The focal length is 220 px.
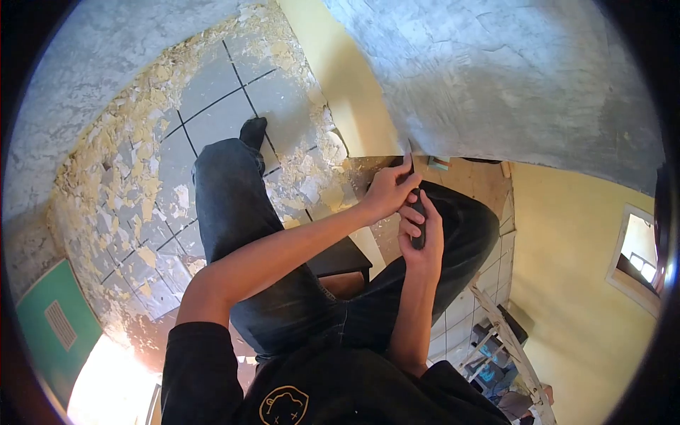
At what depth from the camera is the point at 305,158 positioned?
2.604 ft

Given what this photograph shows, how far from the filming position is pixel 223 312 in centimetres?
22.4

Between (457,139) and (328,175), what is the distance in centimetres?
60.0

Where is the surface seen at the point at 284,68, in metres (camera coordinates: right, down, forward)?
(-0.201, -0.568, 0.670)

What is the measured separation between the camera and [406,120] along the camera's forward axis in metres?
0.357

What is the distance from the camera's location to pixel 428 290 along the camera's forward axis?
0.313 metres

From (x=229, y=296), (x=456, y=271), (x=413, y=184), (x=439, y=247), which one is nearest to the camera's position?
(x=229, y=296)

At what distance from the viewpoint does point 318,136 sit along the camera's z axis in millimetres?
780

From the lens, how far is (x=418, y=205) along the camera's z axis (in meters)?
0.335

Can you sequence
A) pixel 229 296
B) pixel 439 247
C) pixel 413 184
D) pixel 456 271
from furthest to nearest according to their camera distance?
pixel 456 271, pixel 413 184, pixel 439 247, pixel 229 296

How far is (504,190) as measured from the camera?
1078 millimetres

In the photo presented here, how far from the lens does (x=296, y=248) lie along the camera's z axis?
0.294 meters

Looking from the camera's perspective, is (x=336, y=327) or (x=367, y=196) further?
(x=336, y=327)

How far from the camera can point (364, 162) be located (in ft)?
2.781

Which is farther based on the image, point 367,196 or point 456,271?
point 456,271

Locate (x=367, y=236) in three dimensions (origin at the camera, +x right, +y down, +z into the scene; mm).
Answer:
(127, 78, 902)

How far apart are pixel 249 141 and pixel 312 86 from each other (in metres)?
0.316

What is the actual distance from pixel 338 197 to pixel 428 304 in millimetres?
595

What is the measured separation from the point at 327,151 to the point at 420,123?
0.516 meters

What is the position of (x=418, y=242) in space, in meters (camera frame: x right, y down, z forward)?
(0.121, 0.037, 0.305)

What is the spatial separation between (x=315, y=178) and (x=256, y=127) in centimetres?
29.5

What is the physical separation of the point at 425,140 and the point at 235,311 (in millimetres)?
450

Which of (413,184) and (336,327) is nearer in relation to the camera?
(413,184)
